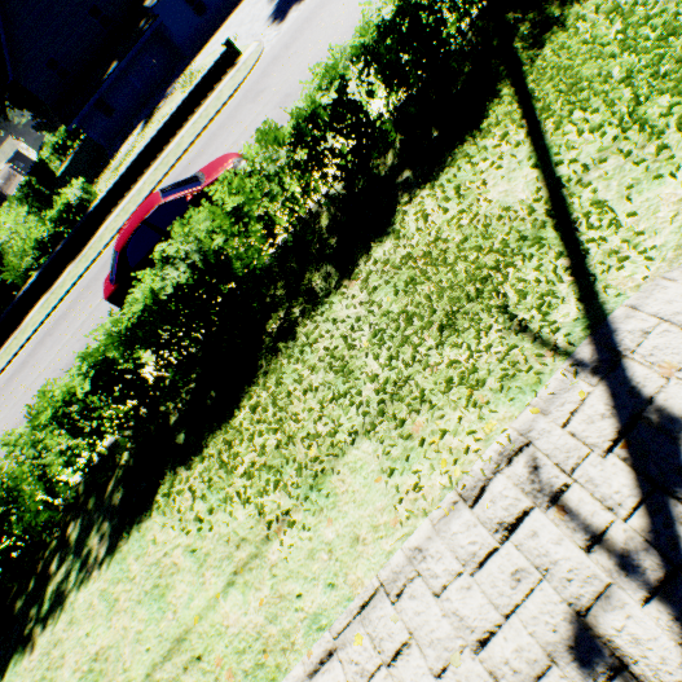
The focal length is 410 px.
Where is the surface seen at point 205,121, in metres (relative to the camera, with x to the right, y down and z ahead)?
(-5.72, -9.35, 17.56)

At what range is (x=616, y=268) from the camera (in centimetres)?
396

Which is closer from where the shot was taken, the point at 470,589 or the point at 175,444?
the point at 470,589

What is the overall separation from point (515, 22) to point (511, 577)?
28.1 ft

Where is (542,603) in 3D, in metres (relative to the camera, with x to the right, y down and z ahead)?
(1.58, 2.04, 3.22)

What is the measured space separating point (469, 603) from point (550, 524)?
97 centimetres

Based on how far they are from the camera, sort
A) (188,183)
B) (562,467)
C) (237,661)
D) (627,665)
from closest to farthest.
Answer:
(627,665) → (562,467) → (237,661) → (188,183)

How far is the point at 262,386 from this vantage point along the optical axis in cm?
669

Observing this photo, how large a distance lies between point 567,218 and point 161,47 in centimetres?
4048

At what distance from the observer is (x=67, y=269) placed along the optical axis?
2006cm

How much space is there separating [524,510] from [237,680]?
3613 mm

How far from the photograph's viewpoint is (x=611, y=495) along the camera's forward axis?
10.6 feet

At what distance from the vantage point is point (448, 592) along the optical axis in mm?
3689

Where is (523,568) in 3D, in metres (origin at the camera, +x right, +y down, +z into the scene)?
(1.51, 1.87, 3.40)

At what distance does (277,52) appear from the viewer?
16012 millimetres

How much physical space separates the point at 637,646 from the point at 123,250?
35.3ft

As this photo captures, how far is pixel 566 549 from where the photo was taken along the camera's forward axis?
3.27 metres

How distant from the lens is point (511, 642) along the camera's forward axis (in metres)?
3.24

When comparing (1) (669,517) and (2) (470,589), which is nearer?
(1) (669,517)

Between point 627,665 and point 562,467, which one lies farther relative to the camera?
point 562,467

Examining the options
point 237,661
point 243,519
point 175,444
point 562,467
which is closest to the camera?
point 562,467

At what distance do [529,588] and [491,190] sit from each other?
184 inches

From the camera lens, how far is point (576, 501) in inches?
133
